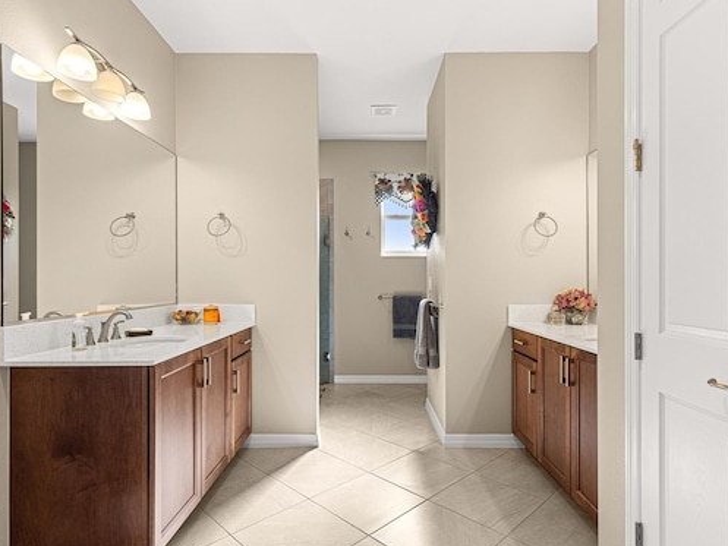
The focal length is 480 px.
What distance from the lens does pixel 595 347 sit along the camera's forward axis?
7.00 feet

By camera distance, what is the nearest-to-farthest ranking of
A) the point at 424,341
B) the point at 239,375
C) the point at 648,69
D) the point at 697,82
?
the point at 697,82, the point at 648,69, the point at 239,375, the point at 424,341

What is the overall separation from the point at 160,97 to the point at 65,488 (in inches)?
94.7

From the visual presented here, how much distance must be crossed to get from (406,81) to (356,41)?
755mm

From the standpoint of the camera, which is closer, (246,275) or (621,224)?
(621,224)

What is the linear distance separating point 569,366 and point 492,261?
3.60 feet

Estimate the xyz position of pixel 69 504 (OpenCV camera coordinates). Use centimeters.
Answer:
(-109, 85, 177)

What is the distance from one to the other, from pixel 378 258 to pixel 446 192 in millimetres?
2149

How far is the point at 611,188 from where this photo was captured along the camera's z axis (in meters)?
1.70

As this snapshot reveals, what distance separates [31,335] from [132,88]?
4.89 ft

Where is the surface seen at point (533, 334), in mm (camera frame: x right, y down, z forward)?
(1015, 368, 2859)

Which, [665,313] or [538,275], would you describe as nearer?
[665,313]

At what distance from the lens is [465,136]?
3350 mm

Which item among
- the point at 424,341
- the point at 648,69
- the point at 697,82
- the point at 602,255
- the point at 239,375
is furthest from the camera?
the point at 424,341

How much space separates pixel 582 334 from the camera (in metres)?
2.63

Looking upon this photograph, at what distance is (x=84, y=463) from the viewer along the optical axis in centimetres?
178

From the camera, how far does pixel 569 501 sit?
97.1 inches

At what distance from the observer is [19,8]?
1.89 m

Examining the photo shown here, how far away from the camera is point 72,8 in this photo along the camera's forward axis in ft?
7.41

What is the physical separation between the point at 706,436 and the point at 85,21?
3.01 m

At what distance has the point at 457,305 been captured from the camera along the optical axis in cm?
335

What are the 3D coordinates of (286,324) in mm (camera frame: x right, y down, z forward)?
(-542, 359, 3359)
